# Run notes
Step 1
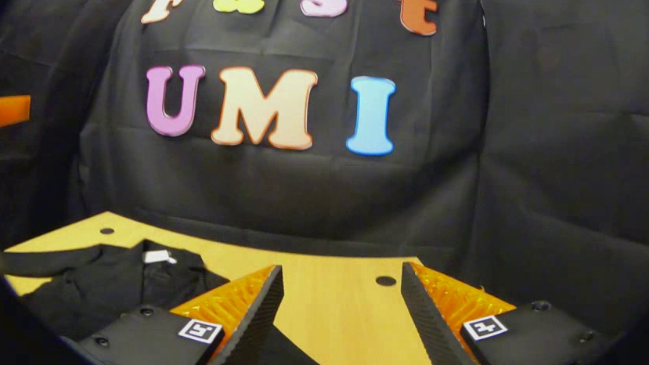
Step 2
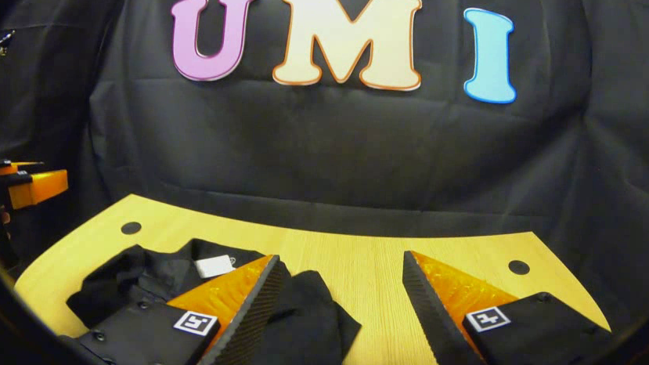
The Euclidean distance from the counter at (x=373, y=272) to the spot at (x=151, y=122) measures 794 mm.
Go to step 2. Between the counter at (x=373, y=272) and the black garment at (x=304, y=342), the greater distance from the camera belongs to the counter.
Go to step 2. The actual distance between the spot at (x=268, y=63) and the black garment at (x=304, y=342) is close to 661 mm.
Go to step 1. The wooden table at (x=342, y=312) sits 461 mm from the camera.
